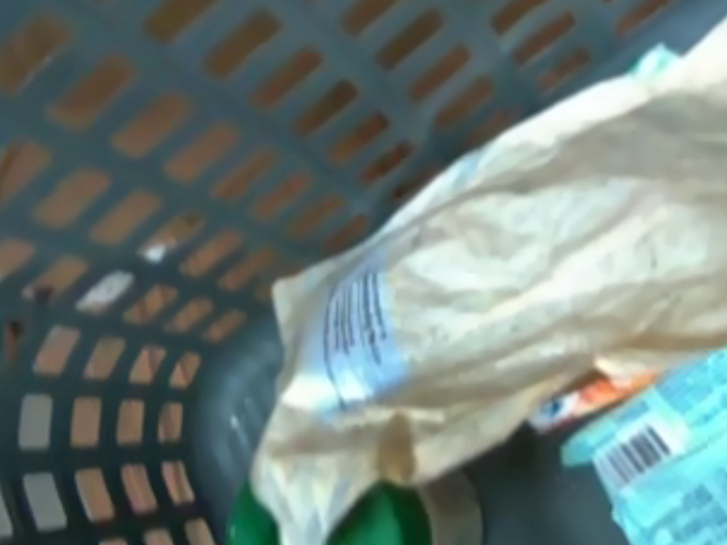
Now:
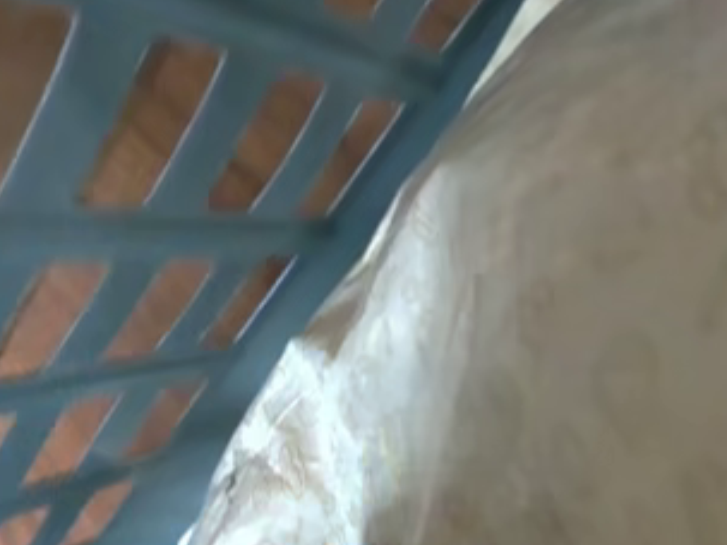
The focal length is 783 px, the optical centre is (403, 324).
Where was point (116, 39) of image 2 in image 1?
[455, 37]
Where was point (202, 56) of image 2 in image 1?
[471, 56]
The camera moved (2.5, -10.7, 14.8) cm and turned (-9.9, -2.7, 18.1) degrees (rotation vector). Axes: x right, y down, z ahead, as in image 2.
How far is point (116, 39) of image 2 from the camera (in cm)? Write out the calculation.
Match in image 1: (455, 37)
Lens distortion: small
With the camera's turn undone = (455, 37) rotated by (9.9, 2.7, -18.1) degrees = (375, -135)
Disparity in x = 375 - 116 = 259 px
Pixels from centre = 375 - 403 = -28 px
Depth = (focal length × move right - pixels from centre × move ahead) / disparity = (783 × 2.5 - (-28) × 14.8) / 259 = (1957.5 - (-414.4)) / 259 = 2371.9 / 259 = 9.2 cm
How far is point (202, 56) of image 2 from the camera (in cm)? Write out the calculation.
Match in image 1: (471, 56)
Lens distortion: small
With the camera's turn undone = (471, 56) rotated by (9.9, 2.7, -18.1) degrees = (398, -120)
Disparity in x = 398 - 202 = 196 px
Pixels from centre = 398 - 403 = -5 px
Depth = (focal length × move right - pixels from centre × move ahead) / disparity = (783 × 2.5 - (-5) × 14.8) / 196 = (1957.5 - (-74)) / 196 = 2031.5 / 196 = 10.4 cm
